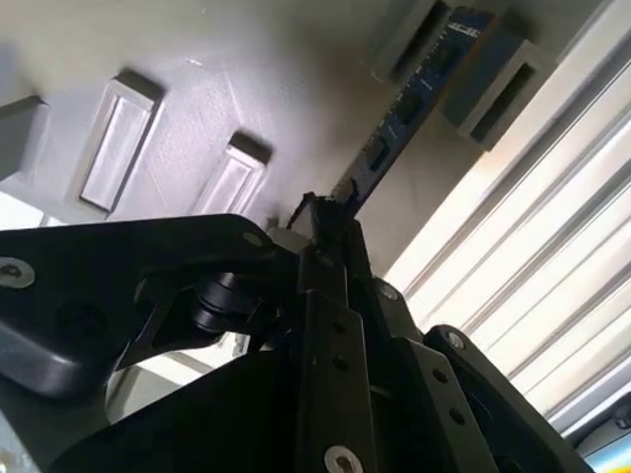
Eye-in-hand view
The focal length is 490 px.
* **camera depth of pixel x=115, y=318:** 7.6 cm.
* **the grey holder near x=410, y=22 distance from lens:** 16.7 cm.
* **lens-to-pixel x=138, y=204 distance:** 20.7 cm.
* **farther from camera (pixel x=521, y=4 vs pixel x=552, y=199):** Pixel x=552, y=199.
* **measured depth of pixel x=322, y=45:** 17.9 cm.
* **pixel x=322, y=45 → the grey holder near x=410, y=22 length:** 3.2 cm.
